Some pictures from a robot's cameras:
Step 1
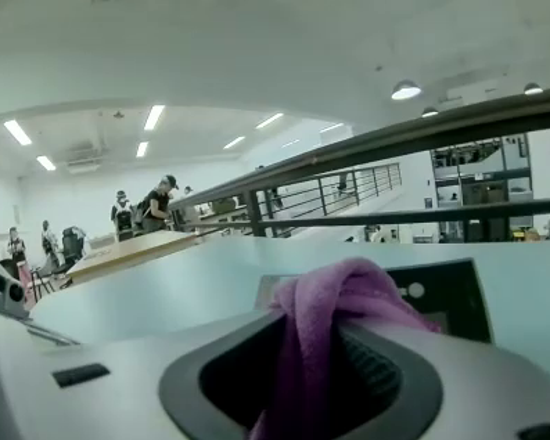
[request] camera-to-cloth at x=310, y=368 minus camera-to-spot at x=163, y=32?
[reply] -1.68 meters
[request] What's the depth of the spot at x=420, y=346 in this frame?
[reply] 0.06 meters
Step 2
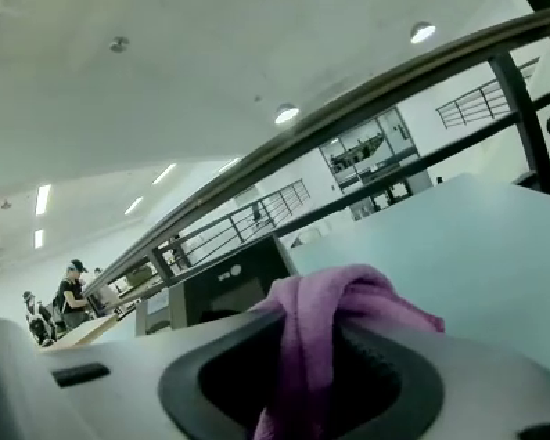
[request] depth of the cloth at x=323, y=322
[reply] 0.09 meters
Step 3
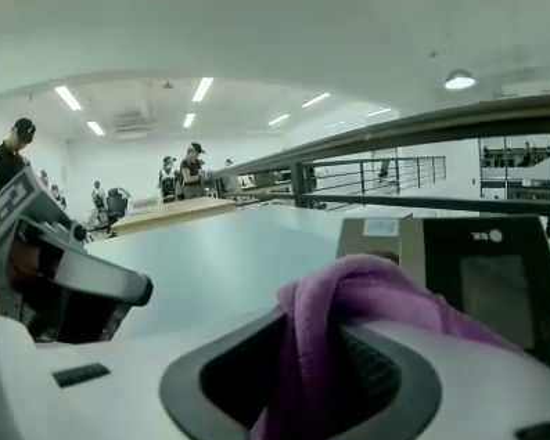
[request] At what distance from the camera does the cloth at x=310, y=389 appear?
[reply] 0.09 meters
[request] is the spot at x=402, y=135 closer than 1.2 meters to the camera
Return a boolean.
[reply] true
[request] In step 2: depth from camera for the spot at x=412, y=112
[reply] 4.89 meters
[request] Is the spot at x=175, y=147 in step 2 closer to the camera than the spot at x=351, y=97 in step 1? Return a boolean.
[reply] true
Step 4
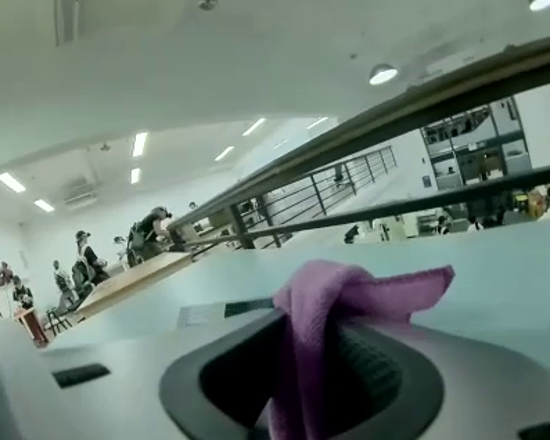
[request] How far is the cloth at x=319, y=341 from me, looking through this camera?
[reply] 0.09 meters
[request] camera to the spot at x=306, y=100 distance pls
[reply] 3.55 meters
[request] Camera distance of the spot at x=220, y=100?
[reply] 2.66 meters
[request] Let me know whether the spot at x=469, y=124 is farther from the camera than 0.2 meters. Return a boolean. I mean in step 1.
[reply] true
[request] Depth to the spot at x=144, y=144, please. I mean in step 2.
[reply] 2.65 meters
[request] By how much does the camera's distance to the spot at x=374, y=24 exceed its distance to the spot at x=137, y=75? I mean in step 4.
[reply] 0.55 meters
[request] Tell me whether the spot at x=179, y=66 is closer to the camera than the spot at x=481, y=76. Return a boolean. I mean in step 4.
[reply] false
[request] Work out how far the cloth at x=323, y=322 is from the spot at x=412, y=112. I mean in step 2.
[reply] 7.01 meters
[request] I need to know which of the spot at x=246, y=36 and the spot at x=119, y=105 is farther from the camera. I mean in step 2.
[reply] the spot at x=246, y=36
